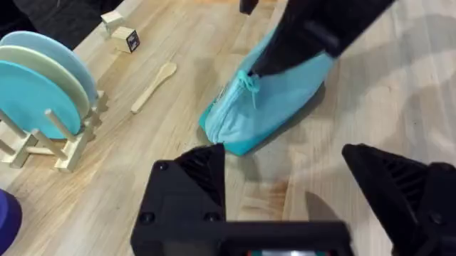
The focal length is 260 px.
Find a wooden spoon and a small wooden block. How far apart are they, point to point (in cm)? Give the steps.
Wooden spoon: at (168, 68), depth ≈ 42.0 cm
Small wooden block: at (125, 38), depth ≈ 42.8 cm
Offset in the image plane ≈ 8.9 cm
Depth offset = 42.8 − 42.0 = 0.8 cm
Total distance = √(offset in the image plane² + depth offset²) = √(8.9² + 0.8²) = 8.9 cm
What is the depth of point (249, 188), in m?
0.304
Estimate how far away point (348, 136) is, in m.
0.343
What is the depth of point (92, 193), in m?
0.304
